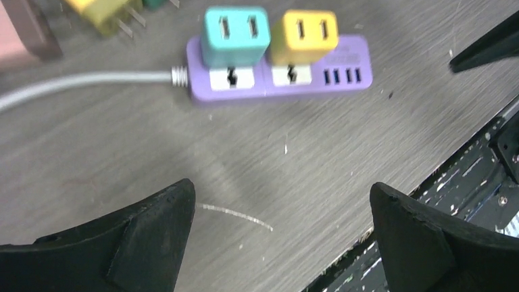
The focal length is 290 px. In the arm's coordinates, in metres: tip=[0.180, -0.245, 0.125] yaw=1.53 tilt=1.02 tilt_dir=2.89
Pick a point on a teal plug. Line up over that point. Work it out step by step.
Teal plug: at (235, 36)
Where the gripper would land: (241, 186)
Gap right in the picture ≈ -0.021 m
Gap up in the picture ≈ 0.091 m
Picture right, in the arm's axes = (cos(yaw), sin(yaw)) = (cos(1.53), sin(1.53)) = (0.041, 0.999)
Picture up, in the arm's axes = (-sin(yaw), cos(yaw)) = (-0.999, 0.041)
Move = gap right * picture right + gap up * picture up = -0.021 * (0.041, 0.999) + 0.091 * (-0.999, 0.041) = (-0.092, -0.017) m
New position = tip + move = (0.180, -0.245) + (-0.092, -0.017) = (0.088, -0.262) m
Length of the move = sqrt((-0.092)^2 + (-0.017)^2) = 0.094 m
Lined up before moving (within 0.02 m)? 0.094 >= 0.02, so no
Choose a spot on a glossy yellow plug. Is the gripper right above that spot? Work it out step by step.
Glossy yellow plug: at (305, 31)
Where the gripper would land: (241, 186)
Gap right in the picture ≈ 0.025 m
Gap up in the picture ≈ 0.102 m
Picture right, in the arm's axes = (cos(yaw), sin(yaw)) = (cos(1.53), sin(1.53)) = (0.041, 0.999)
Picture up, in the arm's axes = (-sin(yaw), cos(yaw)) = (-0.999, 0.041)
Move = gap right * picture right + gap up * picture up = 0.025 * (0.041, 0.999) + 0.102 * (-0.999, 0.041) = (-0.101, 0.029) m
New position = tip + move = (0.180, -0.245) + (-0.101, 0.029) = (0.079, -0.216) m
Length of the move = sqrt((-0.101)^2 + 0.029^2) = 0.105 m
Lined up (within 0.02 m)? 0.105 >= 0.02, so no
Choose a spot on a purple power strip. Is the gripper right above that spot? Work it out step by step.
Purple power strip: at (340, 74)
Where the gripper would land: (241, 186)
Gap right in the picture ≈ 0.078 m
Gap up in the picture ≈ 0.097 m
Picture right, in the arm's axes = (cos(yaw), sin(yaw)) = (cos(1.53), sin(1.53)) = (0.041, 0.999)
Picture up, in the arm's axes = (-sin(yaw), cos(yaw)) = (-0.999, 0.041)
Move = gap right * picture right + gap up * picture up = 0.078 * (0.041, 0.999) + 0.097 * (-0.999, 0.041) = (-0.094, 0.082) m
New position = tip + move = (0.180, -0.245) + (-0.094, 0.082) = (0.086, -0.163) m
Length of the move = sqrt((-0.094)^2 + 0.082^2) = 0.125 m
Lined up (within 0.02 m)? 0.125 >= 0.02, so no
